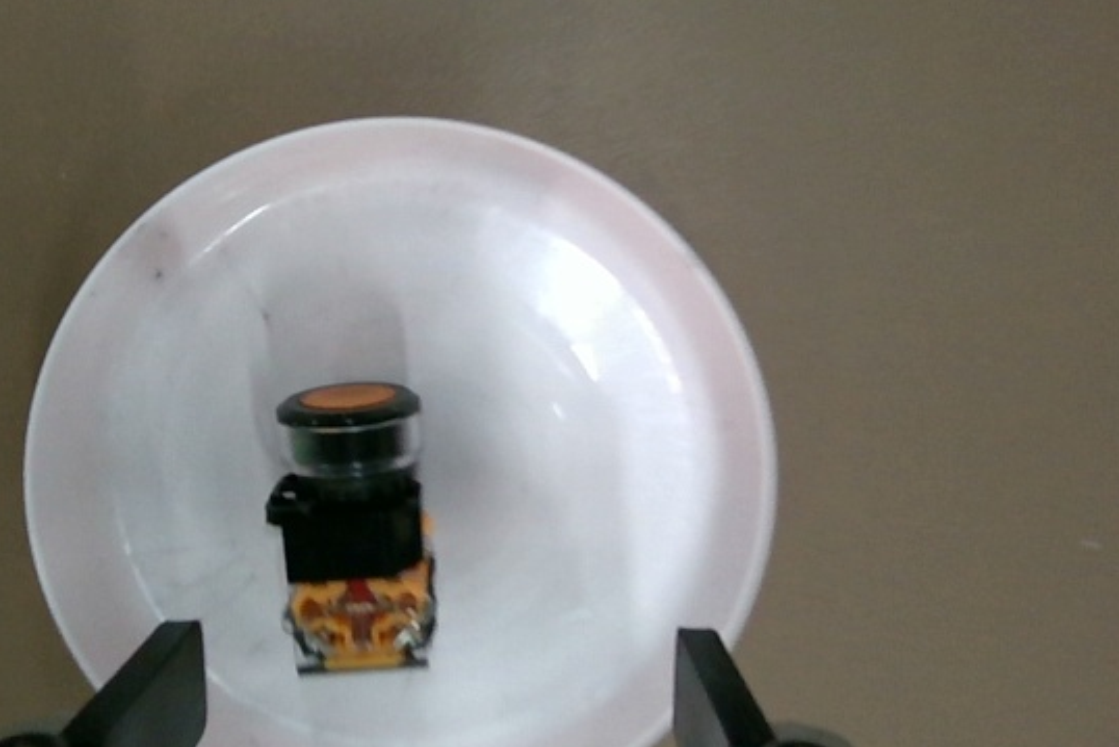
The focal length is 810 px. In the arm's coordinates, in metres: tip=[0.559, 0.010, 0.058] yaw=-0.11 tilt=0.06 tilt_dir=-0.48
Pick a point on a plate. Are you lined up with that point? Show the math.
Plate: at (600, 375)
Spot straight below the gripper: (446, 561)
Error right in the picture ≈ 0.040 m
Error up in the picture ≈ 0.049 m
Picture right, in the arm's axes = (cos(yaw), sin(yaw)) = (cos(-0.11), sin(-0.11)) = (0.994, -0.110)
Picture up, in the arm's axes = (-sin(yaw), cos(yaw)) = (0.110, 0.994)
Move = error right × picture right + error up × picture up = 0.040 × (0.994, -0.110) + 0.049 × (0.110, 0.994) = (0.045, 0.044) m
New position = tip + move = (0.559, 0.010) + (0.045, 0.044) = (0.604, 0.054) m
Length of the move = √(0.045² + 0.044²) = 0.063 m
Lined up (within 0.02 m)? 0.063 ≥ 0.02, so no
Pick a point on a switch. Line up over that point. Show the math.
Switch: at (350, 519)
Spot straight below the gripper: (446, 561)
Error right in the picture ≈ -0.021 m
Error up in the picture ≈ 0.020 m
Picture right, in the arm's axes = (cos(yaw), sin(yaw)) = (cos(-0.11), sin(-0.11)) = (0.994, -0.110)
Picture up, in the arm's axes = (-sin(yaw), cos(yaw)) = (0.110, 0.994)
Move = error right × picture right + error up × picture up = -0.021 × (0.994, -0.110) + 0.020 × (0.110, 0.994) = (-0.019, 0.022) m
New position = tip + move = (0.559, 0.010) + (-0.019, 0.022) = (0.540, 0.032) m
Length of the move = √((-0.019)² + 0.022²) = 0.029 m
Lined up before moving (within 0.02 m)? 0.029 ≥ 0.02, so no
